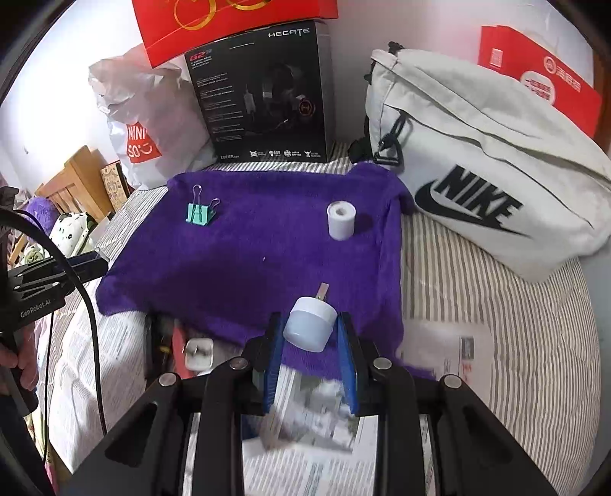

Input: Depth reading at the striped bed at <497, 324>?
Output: 176 millimetres
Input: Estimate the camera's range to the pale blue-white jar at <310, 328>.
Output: 108 millimetres
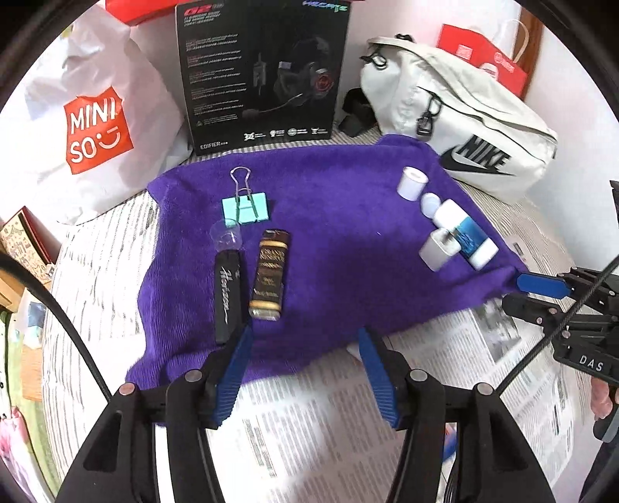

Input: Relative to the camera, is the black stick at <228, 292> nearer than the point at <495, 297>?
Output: yes
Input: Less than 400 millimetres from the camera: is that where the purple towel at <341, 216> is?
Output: yes
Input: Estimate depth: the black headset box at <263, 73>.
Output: 218 millimetres
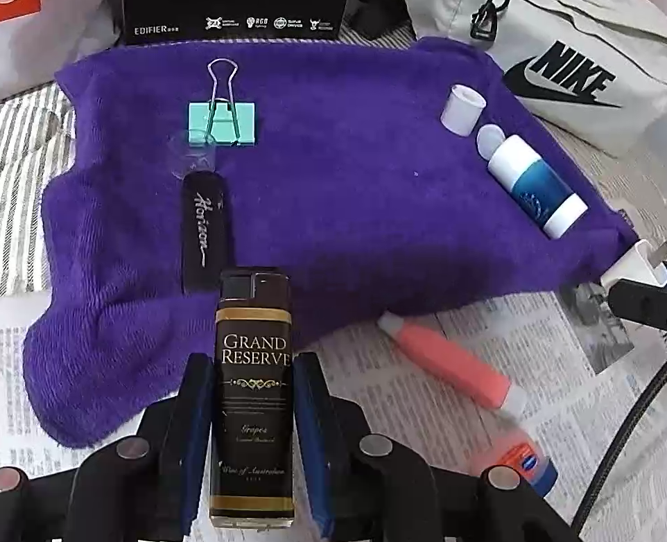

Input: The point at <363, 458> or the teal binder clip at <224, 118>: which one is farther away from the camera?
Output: the teal binder clip at <224, 118>
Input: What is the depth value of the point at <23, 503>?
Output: 51 millimetres
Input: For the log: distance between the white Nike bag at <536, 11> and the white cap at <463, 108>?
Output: 147 millimetres
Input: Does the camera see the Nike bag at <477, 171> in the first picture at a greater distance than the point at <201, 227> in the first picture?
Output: no
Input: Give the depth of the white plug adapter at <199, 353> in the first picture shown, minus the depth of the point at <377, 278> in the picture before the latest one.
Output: -30 millimetres
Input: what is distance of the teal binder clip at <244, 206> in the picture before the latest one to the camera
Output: 213 millimetres
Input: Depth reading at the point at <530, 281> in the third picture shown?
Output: 236 millimetres
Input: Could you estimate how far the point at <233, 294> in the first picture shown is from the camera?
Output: 227 millimetres
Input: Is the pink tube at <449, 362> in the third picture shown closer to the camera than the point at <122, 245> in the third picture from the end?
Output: yes
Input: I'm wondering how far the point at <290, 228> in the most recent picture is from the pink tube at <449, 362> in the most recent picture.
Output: 107 millimetres
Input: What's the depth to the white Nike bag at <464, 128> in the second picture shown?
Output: 230 millimetres
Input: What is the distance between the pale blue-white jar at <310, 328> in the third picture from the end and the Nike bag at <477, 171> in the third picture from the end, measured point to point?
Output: 210 millimetres
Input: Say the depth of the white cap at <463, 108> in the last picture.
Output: 305 millimetres
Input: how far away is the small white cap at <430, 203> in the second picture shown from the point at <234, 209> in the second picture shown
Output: 208 millimetres
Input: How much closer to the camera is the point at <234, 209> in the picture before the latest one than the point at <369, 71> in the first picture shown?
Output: 60 millimetres
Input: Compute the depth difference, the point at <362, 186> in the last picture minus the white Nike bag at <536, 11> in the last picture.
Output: -54 millimetres
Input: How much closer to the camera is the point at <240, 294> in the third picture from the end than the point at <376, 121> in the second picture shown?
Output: 139 millimetres
